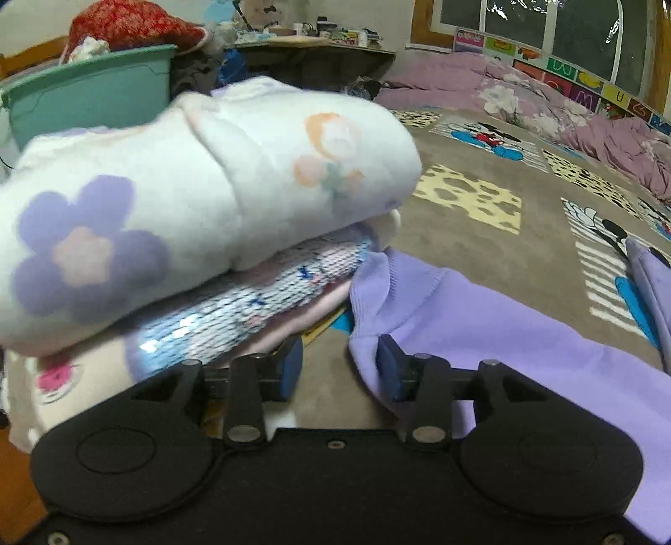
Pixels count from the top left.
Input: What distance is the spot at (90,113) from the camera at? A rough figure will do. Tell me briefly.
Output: About 512mm.
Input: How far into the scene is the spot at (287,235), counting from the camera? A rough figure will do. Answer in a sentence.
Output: The camera is 126mm from the spot at (287,235).
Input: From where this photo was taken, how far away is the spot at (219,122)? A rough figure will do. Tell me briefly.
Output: Around 104mm.
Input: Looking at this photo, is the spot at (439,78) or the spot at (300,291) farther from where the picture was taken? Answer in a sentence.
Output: The spot at (439,78) is deeper.
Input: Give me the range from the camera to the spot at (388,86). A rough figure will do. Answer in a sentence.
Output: The spot at (388,86) sits about 1403mm away.
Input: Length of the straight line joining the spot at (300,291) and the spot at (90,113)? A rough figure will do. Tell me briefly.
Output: Looks like 793mm.
